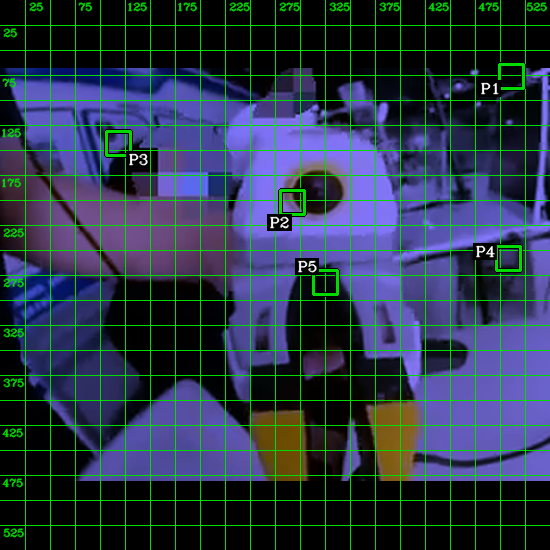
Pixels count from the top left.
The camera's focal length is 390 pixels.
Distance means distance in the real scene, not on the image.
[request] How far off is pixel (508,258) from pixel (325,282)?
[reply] about 2.31 metres
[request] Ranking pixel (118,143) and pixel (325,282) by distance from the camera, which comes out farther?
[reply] pixel (118,143)
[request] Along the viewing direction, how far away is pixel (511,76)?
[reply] about 3.64 metres
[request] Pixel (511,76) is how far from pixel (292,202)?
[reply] about 5.01 metres
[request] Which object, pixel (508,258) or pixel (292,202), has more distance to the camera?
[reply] pixel (508,258)
